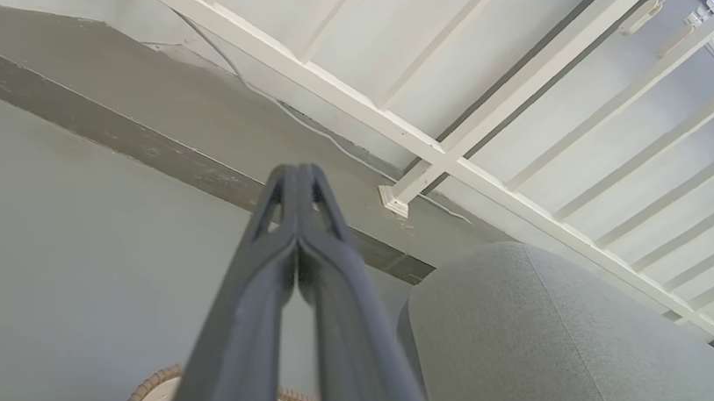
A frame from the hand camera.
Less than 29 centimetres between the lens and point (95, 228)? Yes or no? No.
